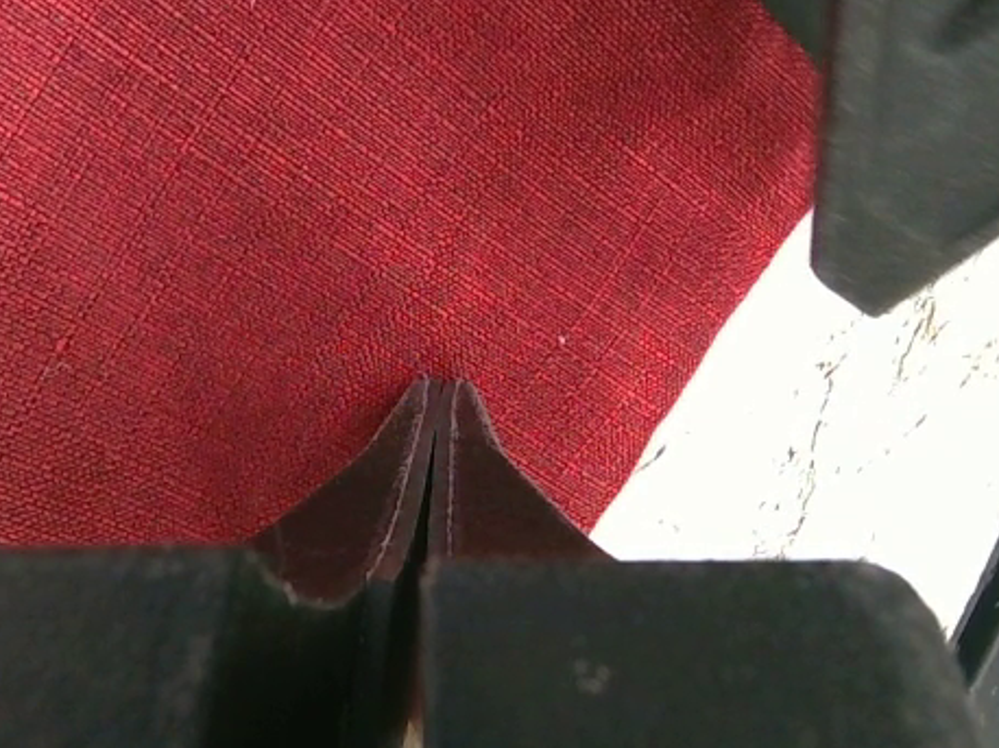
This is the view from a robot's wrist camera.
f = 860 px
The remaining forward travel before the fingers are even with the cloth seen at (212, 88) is 1.9 cm.
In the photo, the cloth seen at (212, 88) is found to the left of the gripper.
